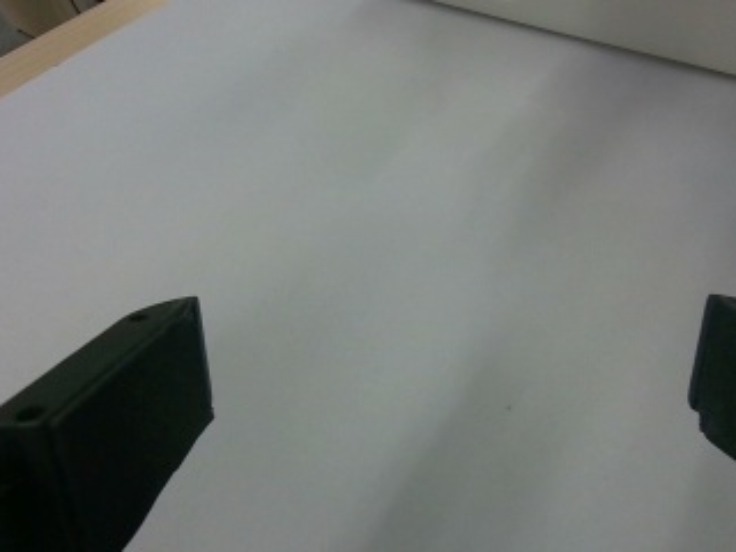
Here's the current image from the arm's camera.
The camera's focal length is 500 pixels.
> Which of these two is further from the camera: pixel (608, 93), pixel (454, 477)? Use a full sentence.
Given pixel (608, 93) and pixel (454, 477), the farther one from the lens is pixel (608, 93).
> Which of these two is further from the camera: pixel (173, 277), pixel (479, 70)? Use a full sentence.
Given pixel (173, 277) and pixel (479, 70), the farther one from the lens is pixel (479, 70).
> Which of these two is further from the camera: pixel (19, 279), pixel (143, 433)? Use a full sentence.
Given pixel (19, 279) and pixel (143, 433), the farther one from the lens is pixel (19, 279).
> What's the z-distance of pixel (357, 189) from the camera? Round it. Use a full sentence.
The camera sees pixel (357, 189) at a depth of 25 centimetres.
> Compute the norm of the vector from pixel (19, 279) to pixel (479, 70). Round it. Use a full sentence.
Taking depth into account, pixel (19, 279) and pixel (479, 70) are 26 centimetres apart.
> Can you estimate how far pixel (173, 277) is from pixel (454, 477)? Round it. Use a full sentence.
A string stretched from pixel (454, 477) to pixel (173, 277) would measure 15 centimetres.
